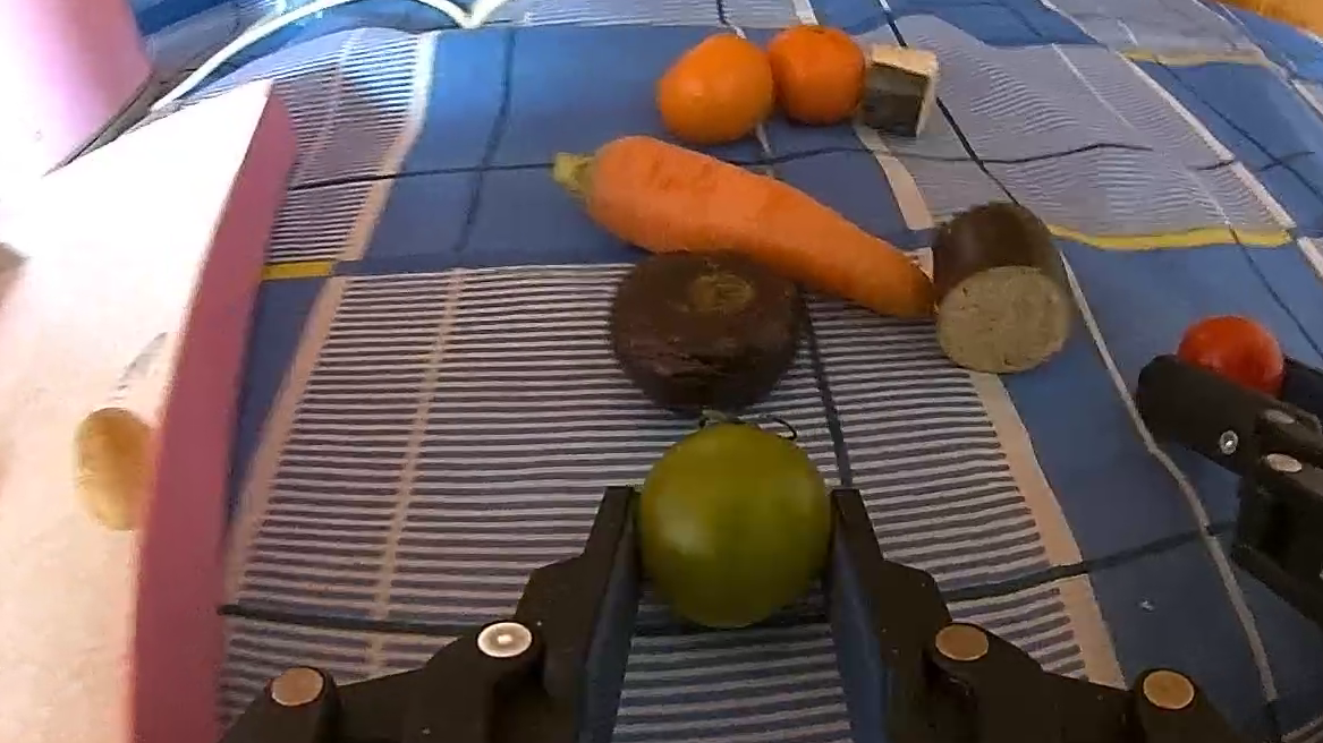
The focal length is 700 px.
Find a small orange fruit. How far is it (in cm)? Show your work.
Location: (719, 90)
Endpoints: (664, 121), (768, 62)
Apparent size = √((768 - 664)² + (121 - 62)²) = 120 px
Physical size ≈ 4.0 cm
Distance from the camera = focal length × physical size / apparent size = 700 × 4.0 / 120 = 23.3 cm
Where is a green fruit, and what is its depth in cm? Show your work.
Location: (731, 504)
Endpoints: (654, 581), (812, 463)
Apparent size = √((812 - 654)² + (581 - 463)²) = 197 px
Physical size ≈ 3.2 cm
Distance from the camera = focal length × physical size / apparent size = 700 × 3.2 / 197 = 11.4 cm
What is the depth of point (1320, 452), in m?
0.090
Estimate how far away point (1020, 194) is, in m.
0.217
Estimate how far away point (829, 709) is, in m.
0.104
